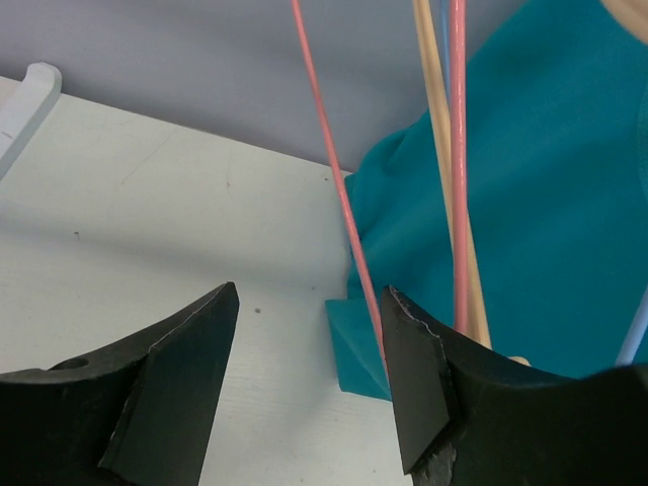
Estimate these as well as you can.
### Estimate depth: the point at (x=149, y=150). Give it in inches.
18.6 in

### Estimate, in the real 3D scene, the distance from the point at (x=149, y=150) to the point at (x=584, y=34). Give it in inches.
17.3 in

### Need to know the nearer one: the point at (x=418, y=212) or the point at (x=584, y=34).
the point at (x=584, y=34)

### Depth reading at the point at (x=509, y=214) (inches)?
11.3 in

